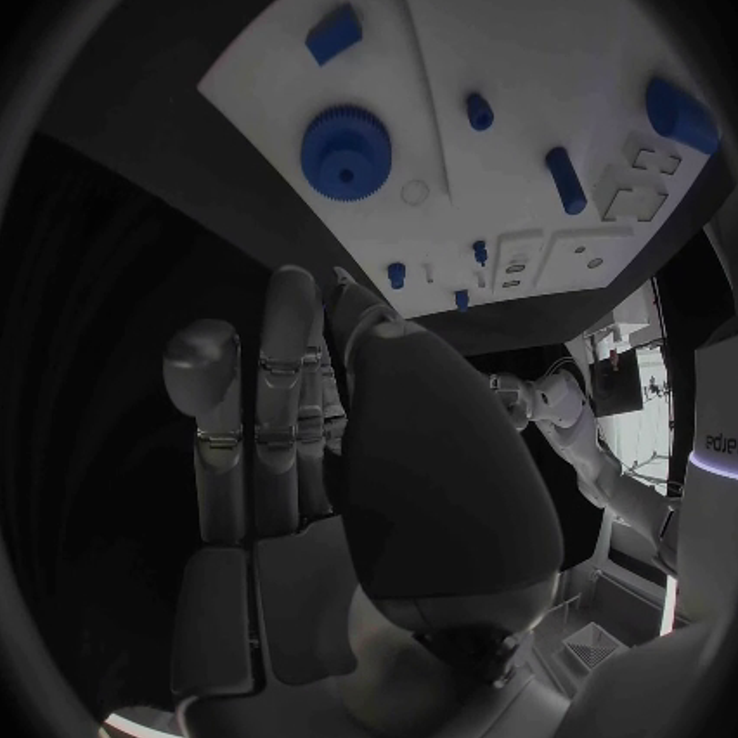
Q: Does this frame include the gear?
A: yes
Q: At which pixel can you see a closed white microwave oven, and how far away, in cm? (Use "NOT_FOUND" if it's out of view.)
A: NOT_FOUND
